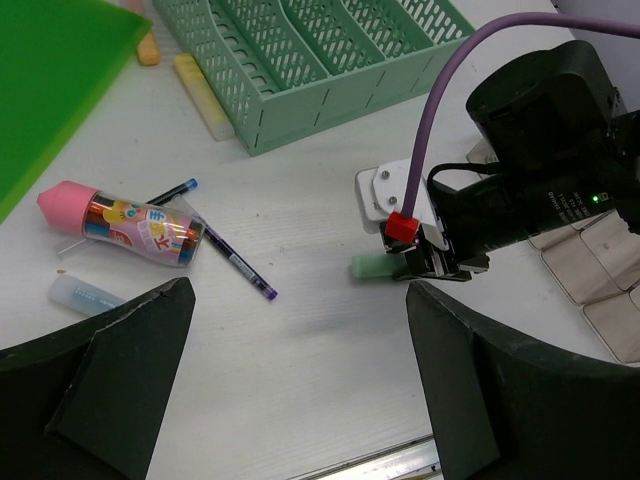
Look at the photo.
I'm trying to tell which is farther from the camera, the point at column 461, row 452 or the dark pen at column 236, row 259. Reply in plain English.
The more distant is the dark pen at column 236, row 259.
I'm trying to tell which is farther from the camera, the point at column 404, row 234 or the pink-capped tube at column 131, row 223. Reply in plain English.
The more distant is the pink-capped tube at column 131, row 223.
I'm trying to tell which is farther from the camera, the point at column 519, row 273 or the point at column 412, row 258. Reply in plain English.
The more distant is the point at column 519, row 273.
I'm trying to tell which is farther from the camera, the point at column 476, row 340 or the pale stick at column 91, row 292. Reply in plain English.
The more distant is the pale stick at column 91, row 292.
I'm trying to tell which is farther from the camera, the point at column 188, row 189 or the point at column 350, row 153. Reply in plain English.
The more distant is the point at column 350, row 153.
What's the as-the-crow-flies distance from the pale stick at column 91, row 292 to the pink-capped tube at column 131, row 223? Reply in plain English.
Just about 7.0 cm.
